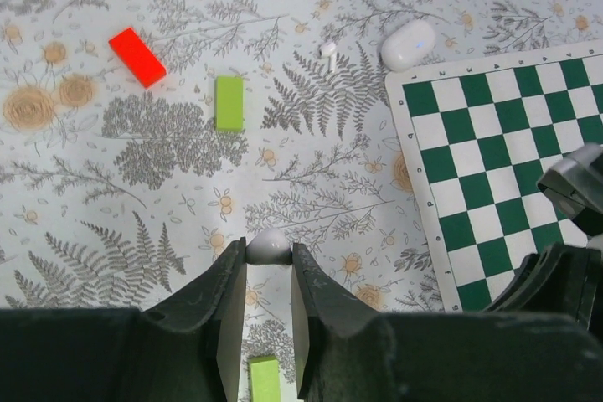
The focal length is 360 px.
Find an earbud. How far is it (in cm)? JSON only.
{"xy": [329, 48], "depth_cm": 36.4}
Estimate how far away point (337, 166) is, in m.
0.363
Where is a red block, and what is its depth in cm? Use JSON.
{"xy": [131, 49], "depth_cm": 32.2}
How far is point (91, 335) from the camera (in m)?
0.033
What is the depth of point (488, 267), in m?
0.384
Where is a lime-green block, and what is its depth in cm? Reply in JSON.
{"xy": [230, 84], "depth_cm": 33.7}
